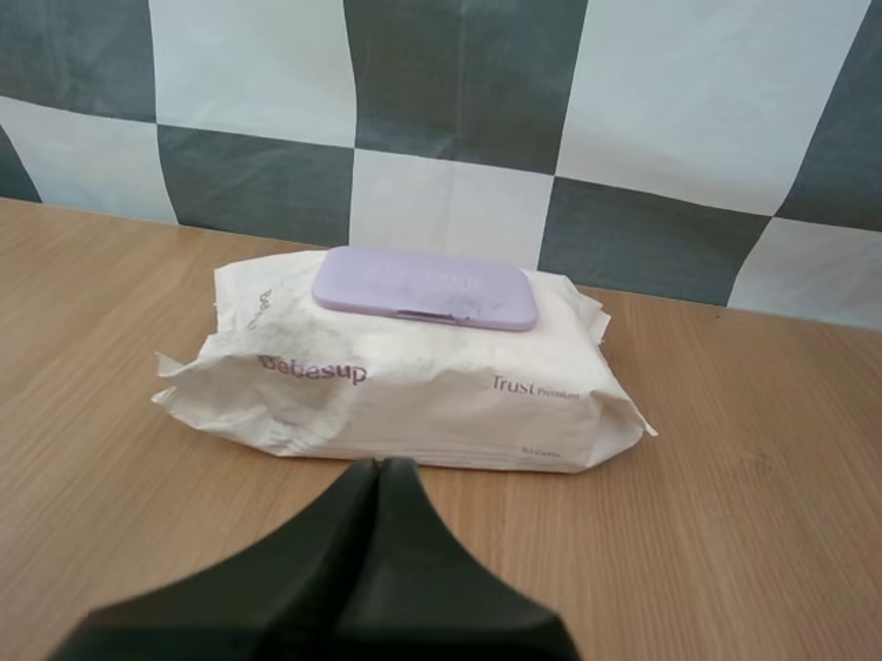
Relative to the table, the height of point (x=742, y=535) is 0.0 cm.
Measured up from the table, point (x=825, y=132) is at 14.2 cm.
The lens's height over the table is 21.5 cm.
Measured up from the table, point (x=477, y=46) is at 16.4 cm.
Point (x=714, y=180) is 10.0 cm above the table.
